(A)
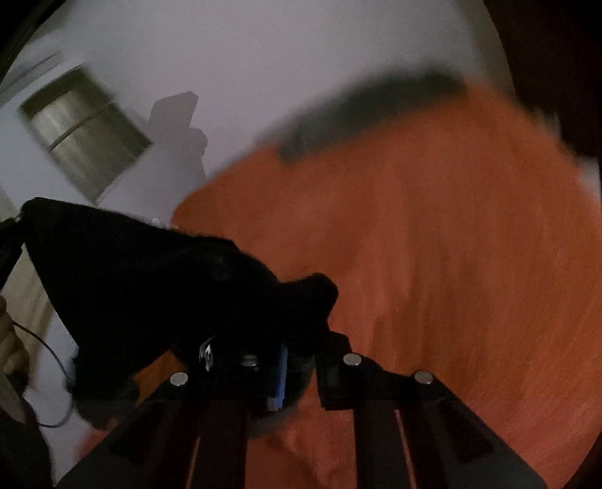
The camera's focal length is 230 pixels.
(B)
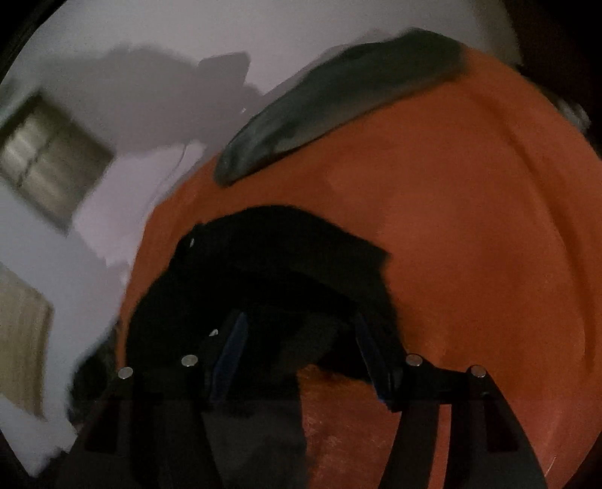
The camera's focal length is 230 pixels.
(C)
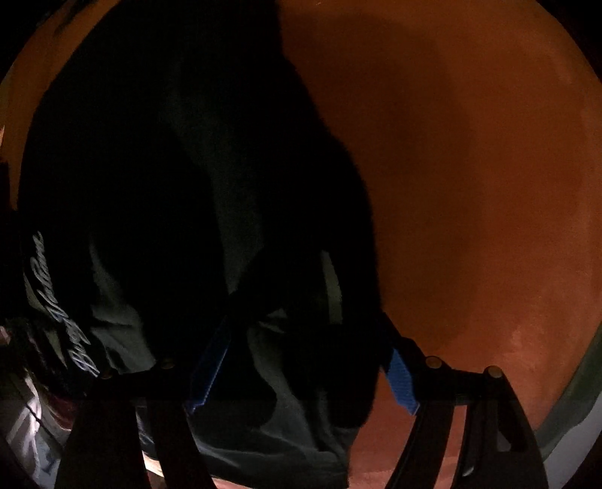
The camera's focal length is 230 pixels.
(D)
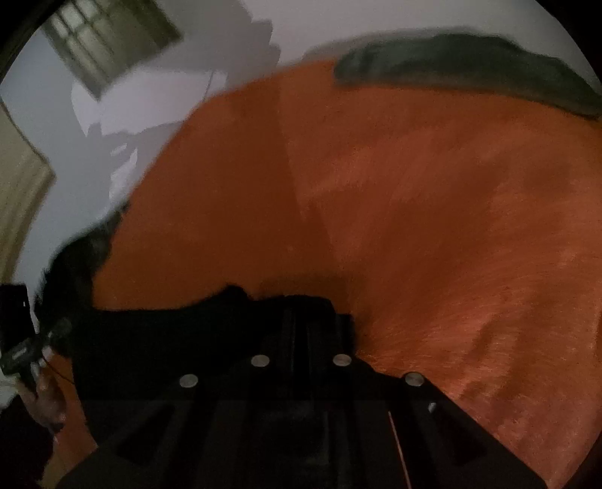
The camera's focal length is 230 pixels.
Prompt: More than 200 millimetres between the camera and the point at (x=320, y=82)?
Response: yes

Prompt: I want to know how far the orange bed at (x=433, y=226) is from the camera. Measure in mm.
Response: approx. 163 millimetres

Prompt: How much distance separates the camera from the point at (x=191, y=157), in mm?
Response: approx. 488 millimetres

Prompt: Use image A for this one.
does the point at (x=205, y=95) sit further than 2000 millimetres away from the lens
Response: no

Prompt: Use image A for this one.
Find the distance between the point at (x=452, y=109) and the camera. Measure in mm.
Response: approx. 413 millimetres

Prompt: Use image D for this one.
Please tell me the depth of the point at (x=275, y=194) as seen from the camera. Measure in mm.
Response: approx. 266 millimetres

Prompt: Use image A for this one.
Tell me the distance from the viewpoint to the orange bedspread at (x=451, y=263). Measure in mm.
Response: approx. 252 millimetres

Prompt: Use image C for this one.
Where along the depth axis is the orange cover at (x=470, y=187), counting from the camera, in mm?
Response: approx. 93 millimetres

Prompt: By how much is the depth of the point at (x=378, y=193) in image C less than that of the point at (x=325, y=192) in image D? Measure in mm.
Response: 130 millimetres

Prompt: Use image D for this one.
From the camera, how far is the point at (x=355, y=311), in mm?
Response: approx. 162 millimetres

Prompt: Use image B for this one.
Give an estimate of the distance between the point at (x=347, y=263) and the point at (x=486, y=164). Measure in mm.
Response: approx. 186 millimetres

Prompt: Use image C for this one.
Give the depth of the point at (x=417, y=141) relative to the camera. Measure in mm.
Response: approx. 92 millimetres

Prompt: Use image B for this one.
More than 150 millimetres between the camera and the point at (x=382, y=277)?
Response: yes

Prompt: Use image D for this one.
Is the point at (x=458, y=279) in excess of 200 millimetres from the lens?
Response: no

